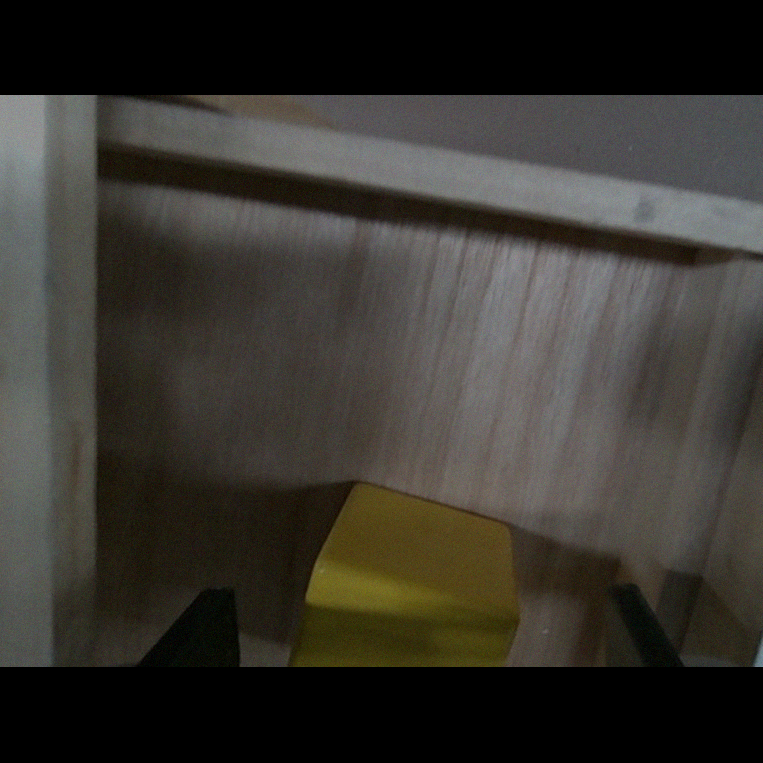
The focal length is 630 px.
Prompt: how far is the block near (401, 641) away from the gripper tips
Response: roughly 23 millimeters

